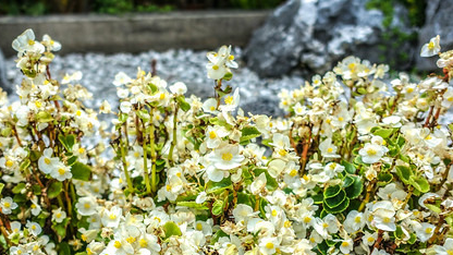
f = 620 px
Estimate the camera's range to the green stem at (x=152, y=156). 694 millimetres from the camera.
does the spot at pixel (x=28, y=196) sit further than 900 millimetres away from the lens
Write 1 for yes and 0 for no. 0
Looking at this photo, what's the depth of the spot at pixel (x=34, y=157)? It's roughly 678 millimetres from the lens.
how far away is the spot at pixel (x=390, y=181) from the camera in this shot I'd estimate 651 millimetres.
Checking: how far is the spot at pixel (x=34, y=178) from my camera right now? I'd estimate 703 millimetres.
